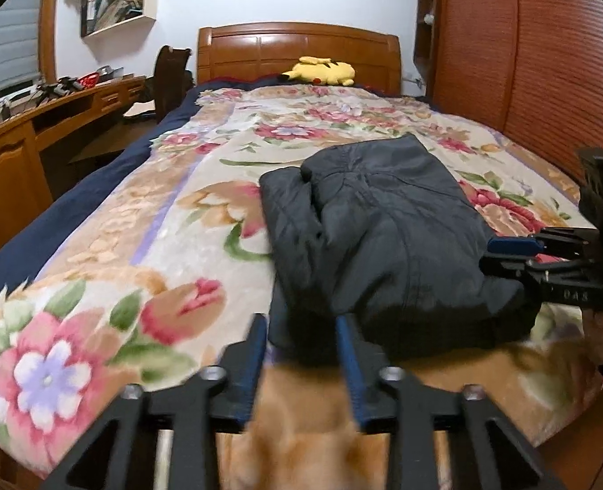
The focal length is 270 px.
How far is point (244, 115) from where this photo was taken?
916mm

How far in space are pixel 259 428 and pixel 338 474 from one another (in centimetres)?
5.7

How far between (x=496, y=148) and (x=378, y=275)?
2.974 ft

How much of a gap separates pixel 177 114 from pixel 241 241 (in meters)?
1.000

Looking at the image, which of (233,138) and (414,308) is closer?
(414,308)

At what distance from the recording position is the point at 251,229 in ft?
1.078

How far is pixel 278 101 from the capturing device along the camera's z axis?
1.223 metres

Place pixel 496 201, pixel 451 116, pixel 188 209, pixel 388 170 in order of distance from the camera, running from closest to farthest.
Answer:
pixel 388 170 < pixel 188 209 < pixel 496 201 < pixel 451 116

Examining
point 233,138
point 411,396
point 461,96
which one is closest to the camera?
point 411,396

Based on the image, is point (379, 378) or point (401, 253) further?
point (401, 253)

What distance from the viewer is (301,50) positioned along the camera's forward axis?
4.992ft

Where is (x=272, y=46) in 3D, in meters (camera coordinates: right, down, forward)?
(-0.194, -1.337, 1.486)

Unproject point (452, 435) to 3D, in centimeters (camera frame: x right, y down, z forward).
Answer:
(4.6, 5.6, 5.8)

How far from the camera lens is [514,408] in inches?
5.40

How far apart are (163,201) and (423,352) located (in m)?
0.396

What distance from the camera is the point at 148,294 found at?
0.231 m

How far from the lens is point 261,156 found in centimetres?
53.4

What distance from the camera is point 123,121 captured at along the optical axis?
1247 mm

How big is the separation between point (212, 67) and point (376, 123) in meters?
1.316

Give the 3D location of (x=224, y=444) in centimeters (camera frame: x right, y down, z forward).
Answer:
(-4.6, 11.9, 12.9)

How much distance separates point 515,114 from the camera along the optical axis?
85.5 centimetres

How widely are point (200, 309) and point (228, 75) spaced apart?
5.974 feet

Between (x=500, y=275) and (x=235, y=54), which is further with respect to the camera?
(x=235, y=54)
